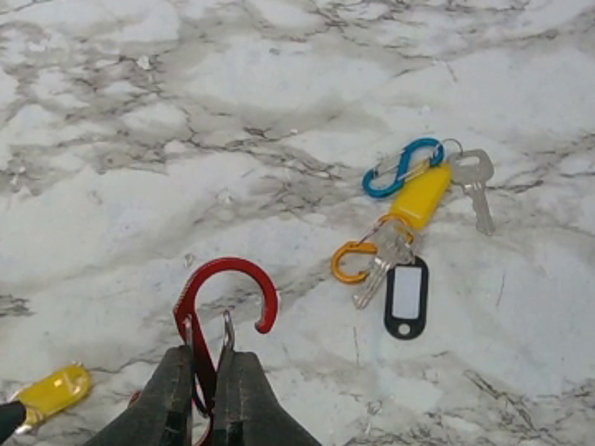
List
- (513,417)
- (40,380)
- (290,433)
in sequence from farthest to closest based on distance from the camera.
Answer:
(40,380) → (513,417) → (290,433)

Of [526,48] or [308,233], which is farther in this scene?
[526,48]

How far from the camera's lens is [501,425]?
332mm

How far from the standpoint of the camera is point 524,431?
0.33 m

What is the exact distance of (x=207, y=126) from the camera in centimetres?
42.3

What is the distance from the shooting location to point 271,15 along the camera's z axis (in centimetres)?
45.3

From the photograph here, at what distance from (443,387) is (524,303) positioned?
0.06 meters

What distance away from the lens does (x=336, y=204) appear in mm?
391

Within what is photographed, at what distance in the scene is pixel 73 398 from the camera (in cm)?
35.5

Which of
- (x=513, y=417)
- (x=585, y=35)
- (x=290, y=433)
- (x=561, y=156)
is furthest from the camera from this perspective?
(x=585, y=35)

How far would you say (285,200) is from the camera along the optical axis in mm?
396

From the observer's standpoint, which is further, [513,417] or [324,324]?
[324,324]

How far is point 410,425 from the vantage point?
0.34m

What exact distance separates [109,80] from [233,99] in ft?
0.30

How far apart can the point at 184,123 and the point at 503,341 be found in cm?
23.5

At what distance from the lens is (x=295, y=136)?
41.2 cm

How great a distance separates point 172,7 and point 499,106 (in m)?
0.23

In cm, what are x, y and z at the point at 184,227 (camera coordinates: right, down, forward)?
(-7.0, 0.3, 39.6)

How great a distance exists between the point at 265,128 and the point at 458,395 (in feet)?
0.65

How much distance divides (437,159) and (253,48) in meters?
0.15

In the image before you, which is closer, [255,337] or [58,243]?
[255,337]

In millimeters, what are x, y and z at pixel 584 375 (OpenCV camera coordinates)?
(146, 78, 338)

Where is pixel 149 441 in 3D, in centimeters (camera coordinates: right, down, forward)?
(-2.0, 3.0, 8.6)
